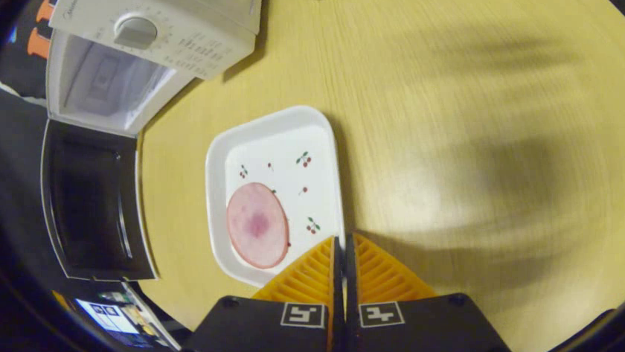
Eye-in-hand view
Please tell me the depth of the pink ham slice at pixel column 257, row 225 as seen from the camera. Tell me briefly.
Maybe 201 millimeters.
What is the depth value of the white plate at pixel column 281, row 155? Answer in a sentence.
It's roughly 192 millimeters from the lens.
please estimate depth for pixel column 286, row 261
Answer in a sentence.
I'd estimate 186 millimeters.
How much larger is the depth of pixel column 229, row 106 than that of pixel column 526, row 155? Tell me briefly.
Approximately 150 millimeters.
